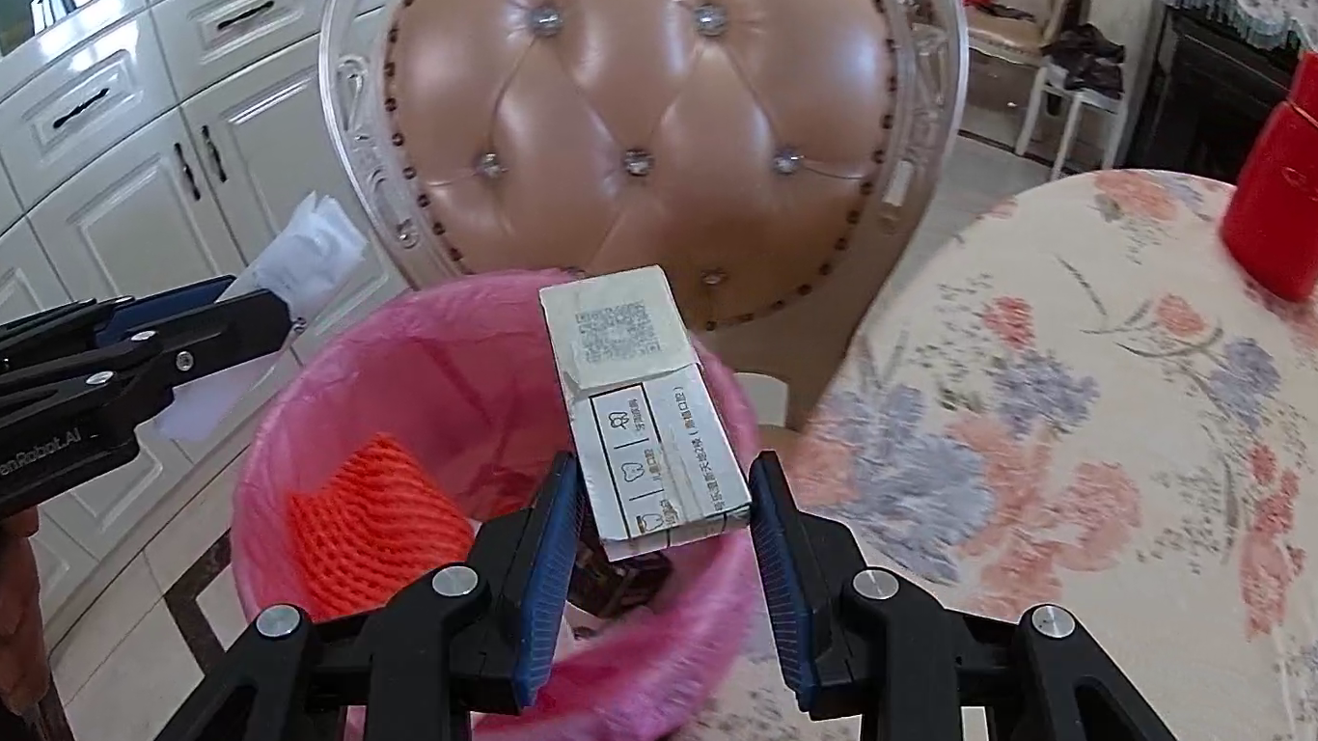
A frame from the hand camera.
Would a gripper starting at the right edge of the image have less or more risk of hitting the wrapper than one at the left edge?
Less
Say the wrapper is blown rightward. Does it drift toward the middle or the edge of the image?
The middle
